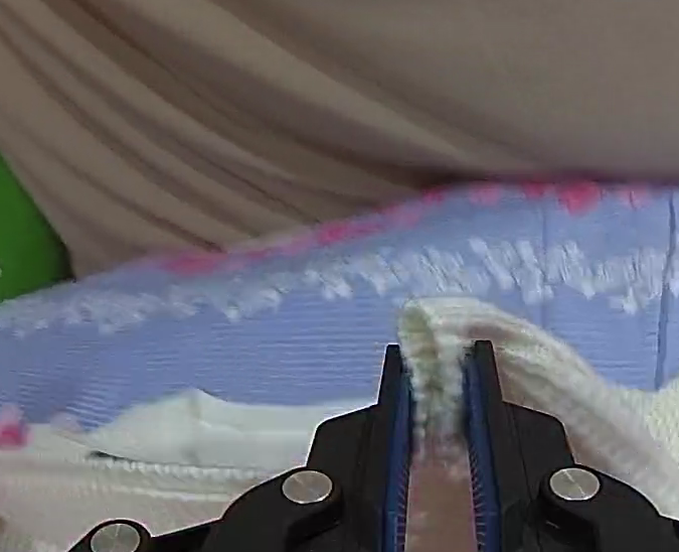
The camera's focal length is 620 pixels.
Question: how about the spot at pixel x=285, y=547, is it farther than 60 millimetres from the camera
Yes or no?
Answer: Yes

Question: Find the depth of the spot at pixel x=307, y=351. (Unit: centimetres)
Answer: 40.9 centimetres

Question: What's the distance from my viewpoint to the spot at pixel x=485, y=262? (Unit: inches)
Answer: 16.0 inches

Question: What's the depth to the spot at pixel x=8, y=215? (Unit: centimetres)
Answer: 66.8 centimetres

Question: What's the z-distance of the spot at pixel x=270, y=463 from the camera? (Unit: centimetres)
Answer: 32.6 centimetres

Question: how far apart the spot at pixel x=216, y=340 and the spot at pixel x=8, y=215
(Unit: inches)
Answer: 16.0 inches

